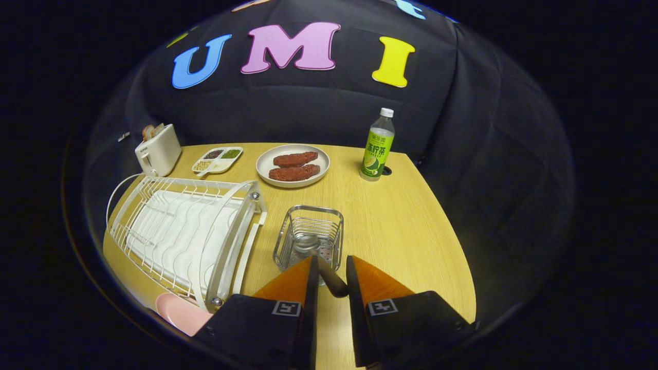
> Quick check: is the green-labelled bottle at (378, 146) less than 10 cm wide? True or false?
True.
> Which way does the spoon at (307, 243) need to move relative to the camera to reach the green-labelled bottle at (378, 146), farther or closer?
farther
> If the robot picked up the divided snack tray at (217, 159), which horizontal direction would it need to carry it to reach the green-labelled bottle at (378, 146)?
right
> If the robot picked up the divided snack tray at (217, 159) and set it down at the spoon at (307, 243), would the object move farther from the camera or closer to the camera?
closer
